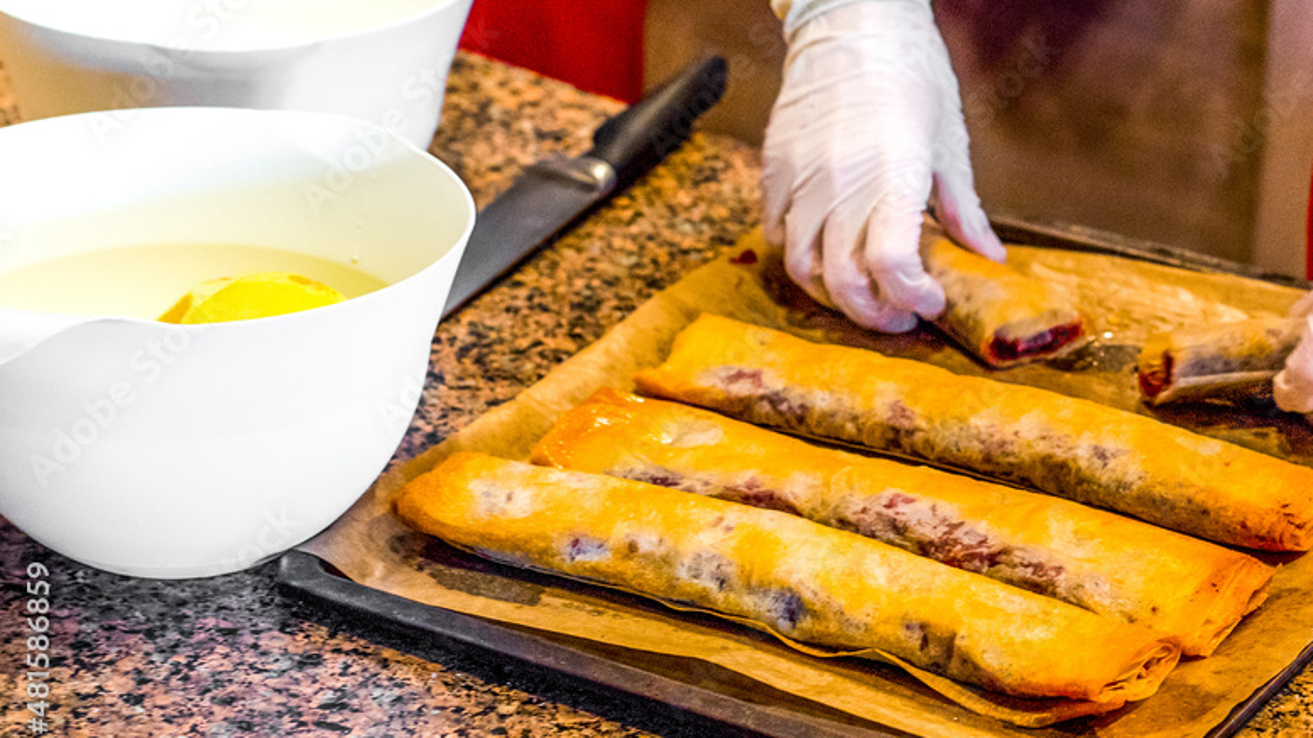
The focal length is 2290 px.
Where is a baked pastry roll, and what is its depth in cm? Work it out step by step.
Location: (786, 575)
Endpoints: (408, 487), (1165, 676)
Apparent size = sqrt((1165 - 408)**2 + (676 - 487)**2) = 780 px
Physical size ~ 28.5 cm
Distance = focal length * physical size / apparent size = 2290 * 28.5 / 780 = 83.7 cm
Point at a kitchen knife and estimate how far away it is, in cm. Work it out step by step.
Location: (585, 178)
Endpoints: (440, 313), (727, 63)
Apparent size = sqrt((727 - 440)**2 + (313 - 63)**2) = 381 px
Physical size ~ 18.1 cm
Distance = focal length * physical size / apparent size = 2290 * 18.1 / 381 = 108.8 cm
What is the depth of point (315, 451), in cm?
80.1
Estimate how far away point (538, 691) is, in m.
0.793
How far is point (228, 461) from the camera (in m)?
0.781
